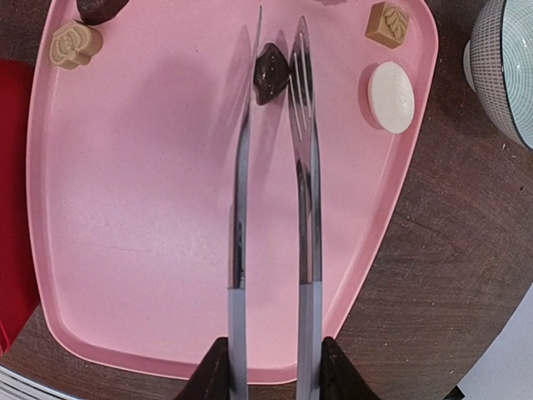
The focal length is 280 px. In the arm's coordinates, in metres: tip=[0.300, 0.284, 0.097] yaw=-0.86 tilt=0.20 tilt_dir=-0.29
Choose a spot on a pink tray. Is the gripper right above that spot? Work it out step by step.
Pink tray: pixel (132, 143)
Going straight down, the gripper lands at: (250, 248)
Gap right in the picture ≈ -0.062 m
Gap up in the picture ≈ 0.068 m
Picture right, in the arm's axes = (cos(yaw), sin(yaw)) = (cos(-0.86), sin(-0.86)) = (0.652, -0.758)
Picture up, in the arm's axes = (-sin(yaw), cos(yaw)) = (0.758, 0.652)
Move = gap right × picture right + gap up × picture up = -0.062 × (0.652, -0.758) + 0.068 × (0.758, 0.652) = (0.011, 0.091) m
New position = tip + move = (0.300, 0.284) + (0.011, 0.091) = (0.311, 0.375) m
Length of the move = √(0.011² + 0.091²) = 0.092 m
Lined up (within 0.02 m)? 0.092 ≥ 0.02, so no
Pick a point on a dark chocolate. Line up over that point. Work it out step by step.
Dark chocolate: pixel (271, 71)
Going straight down, the gripper lands at: (250, 248)
Gap right in the picture ≈ 0.014 m
Gap up in the picture ≈ 0.100 m
Picture right, in the arm's axes = (cos(yaw), sin(yaw)) = (cos(-0.86), sin(-0.86)) = (0.652, -0.758)
Picture up, in the arm's axes = (-sin(yaw), cos(yaw)) = (0.758, 0.652)
Move = gap right × picture right + gap up × picture up = 0.014 × (0.652, -0.758) + 0.100 × (0.758, 0.652) = (0.085, 0.055) m
New position = tip + move = (0.300, 0.284) + (0.085, 0.055) = (0.385, 0.339) m
Length of the move = √(0.085² + 0.055²) = 0.101 m
Lined up to begin with (within 0.02 m)? 0.101 ≥ 0.02, so no
